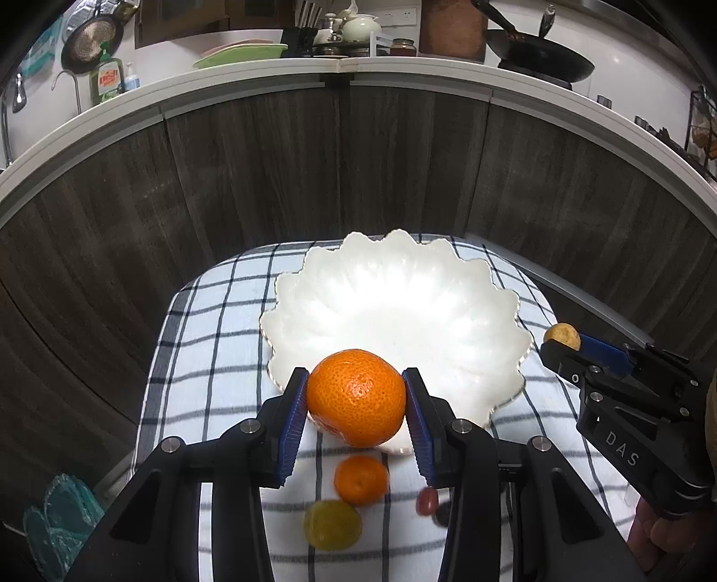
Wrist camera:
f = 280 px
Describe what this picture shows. A black gripper holds an orange fruit near a white scalloped bowl on a checked cloth, with more small produce nearby and a kitchen counter behind.
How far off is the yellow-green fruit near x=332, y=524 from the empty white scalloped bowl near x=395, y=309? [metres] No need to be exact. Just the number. 0.27
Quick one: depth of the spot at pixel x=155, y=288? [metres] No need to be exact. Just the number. 0.45
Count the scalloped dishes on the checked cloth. There is one scalloped dish.
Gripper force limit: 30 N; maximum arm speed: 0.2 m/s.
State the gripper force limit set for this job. 30 N
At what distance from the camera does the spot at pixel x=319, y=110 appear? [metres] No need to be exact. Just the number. 0.55
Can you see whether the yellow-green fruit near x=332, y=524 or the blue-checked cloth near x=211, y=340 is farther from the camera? blue-checked cloth
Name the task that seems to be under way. Putting fruit into a bowl
